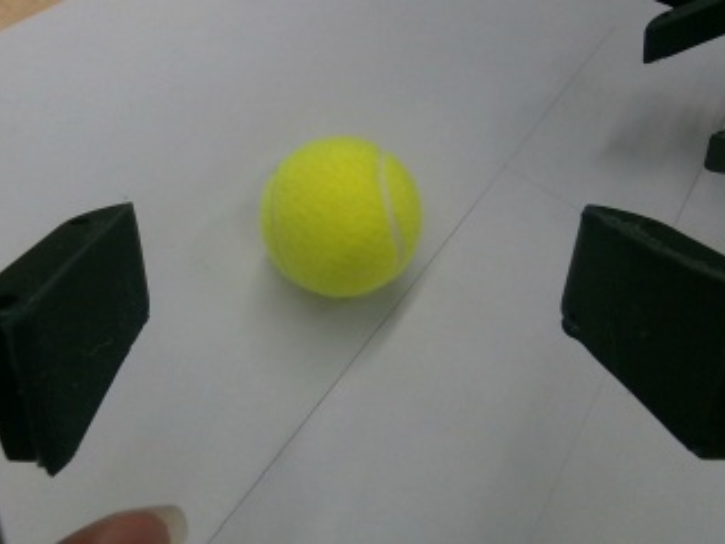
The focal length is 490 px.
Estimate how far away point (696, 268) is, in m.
0.069
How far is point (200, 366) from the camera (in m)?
0.204
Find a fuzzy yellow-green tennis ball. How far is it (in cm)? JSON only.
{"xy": [343, 200], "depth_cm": 17.9}
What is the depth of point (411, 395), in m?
0.205
